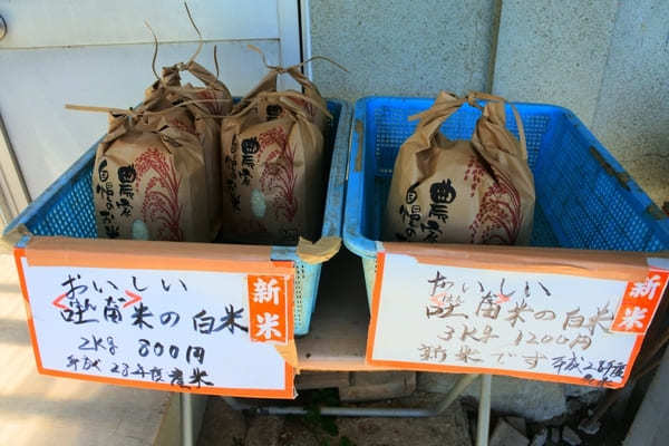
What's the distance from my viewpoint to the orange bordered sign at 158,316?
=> Maybe 0.902 m.
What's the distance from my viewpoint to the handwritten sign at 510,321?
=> Maybe 0.888 m.
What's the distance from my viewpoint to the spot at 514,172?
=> Maybe 0.997 m.
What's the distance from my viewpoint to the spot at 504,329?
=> Maybe 0.896 m.
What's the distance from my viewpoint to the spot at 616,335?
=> Maybe 0.883 m.
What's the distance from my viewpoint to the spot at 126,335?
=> Maybe 0.921 m.
